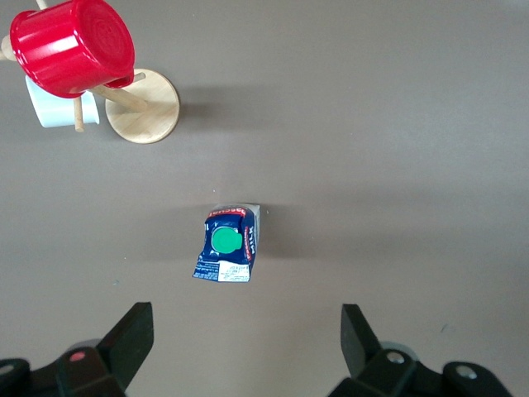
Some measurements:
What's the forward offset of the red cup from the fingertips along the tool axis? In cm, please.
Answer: Roughly 10.5 cm
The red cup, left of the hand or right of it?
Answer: Left
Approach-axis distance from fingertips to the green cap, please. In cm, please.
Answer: Roughly 21.9 cm
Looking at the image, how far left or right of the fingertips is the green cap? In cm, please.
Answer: 3.8 cm to the left
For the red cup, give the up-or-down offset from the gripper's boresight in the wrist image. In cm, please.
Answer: 17.8 cm up
